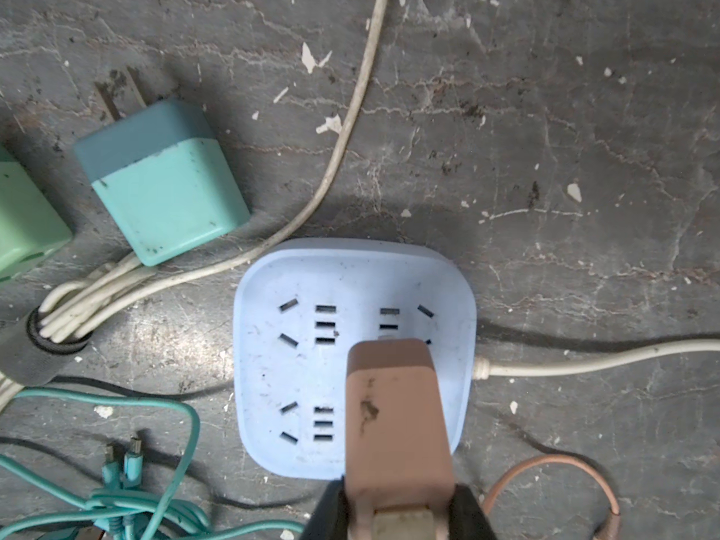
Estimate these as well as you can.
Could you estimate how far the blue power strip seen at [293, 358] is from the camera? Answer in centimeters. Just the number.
15.1
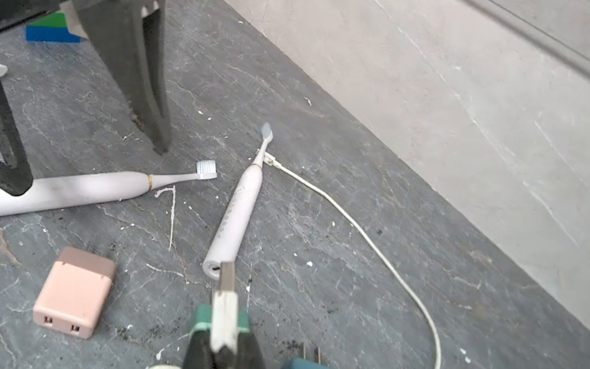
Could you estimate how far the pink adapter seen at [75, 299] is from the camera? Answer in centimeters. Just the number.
22.1
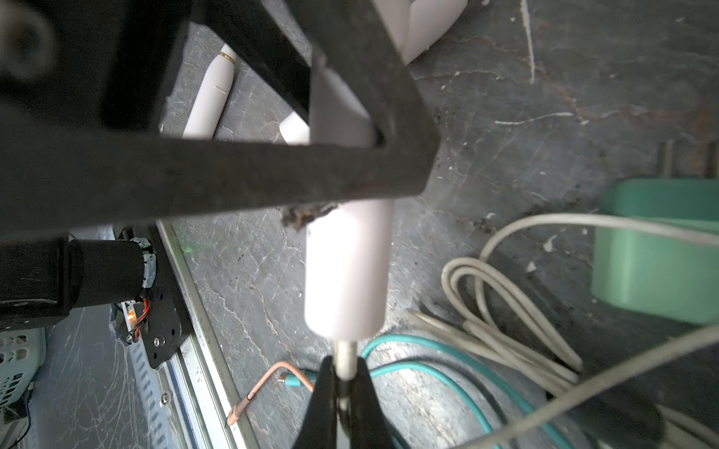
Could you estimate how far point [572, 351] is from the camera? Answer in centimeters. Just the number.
11.4
